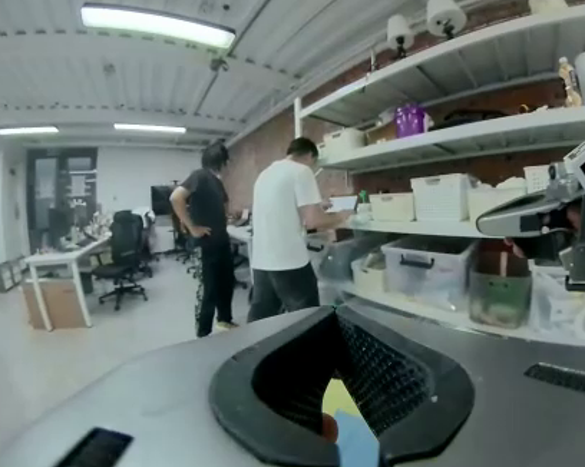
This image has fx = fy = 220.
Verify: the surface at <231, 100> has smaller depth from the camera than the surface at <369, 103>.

No

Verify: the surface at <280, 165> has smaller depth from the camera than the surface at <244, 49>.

Yes

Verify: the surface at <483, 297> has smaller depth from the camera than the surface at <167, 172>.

Yes

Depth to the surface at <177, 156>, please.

Roughly 5.05 m

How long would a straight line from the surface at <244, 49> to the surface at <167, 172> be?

Roughly 3.95 m

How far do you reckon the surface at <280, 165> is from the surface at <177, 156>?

Roughly 5.04 m

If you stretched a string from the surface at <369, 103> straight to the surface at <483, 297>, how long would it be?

Roughly 1.44 m

